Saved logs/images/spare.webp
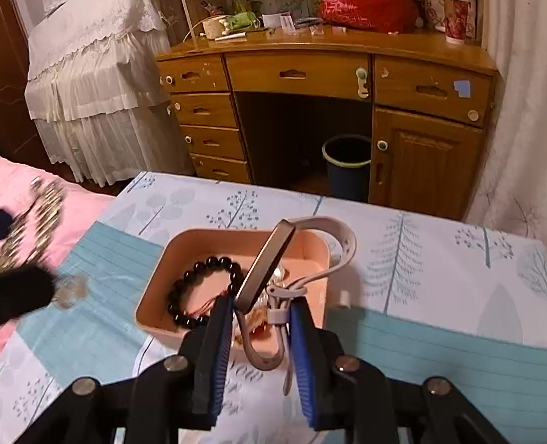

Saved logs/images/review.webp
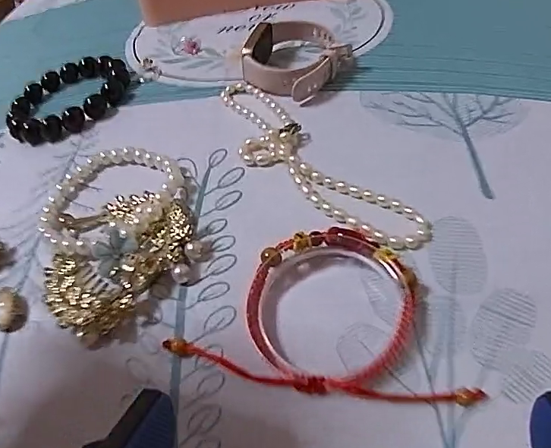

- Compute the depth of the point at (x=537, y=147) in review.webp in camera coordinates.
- The depth is 213mm.
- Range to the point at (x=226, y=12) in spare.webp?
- Looks like 1192mm.
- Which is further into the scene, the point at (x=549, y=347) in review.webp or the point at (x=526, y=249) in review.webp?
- It's the point at (x=526, y=249) in review.webp.
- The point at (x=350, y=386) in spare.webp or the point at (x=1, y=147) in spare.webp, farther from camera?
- Probably the point at (x=1, y=147) in spare.webp.
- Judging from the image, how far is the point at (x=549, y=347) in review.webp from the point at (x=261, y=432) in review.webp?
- Around 108mm.
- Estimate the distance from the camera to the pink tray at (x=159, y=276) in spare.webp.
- Around 303mm.
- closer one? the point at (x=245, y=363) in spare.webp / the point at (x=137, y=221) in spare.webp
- The point at (x=245, y=363) in spare.webp is closest.
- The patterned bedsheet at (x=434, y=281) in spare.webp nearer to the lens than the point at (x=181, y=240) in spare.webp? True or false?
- True
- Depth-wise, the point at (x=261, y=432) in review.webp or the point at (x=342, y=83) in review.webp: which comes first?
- Pretty sure it's the point at (x=261, y=432) in review.webp.
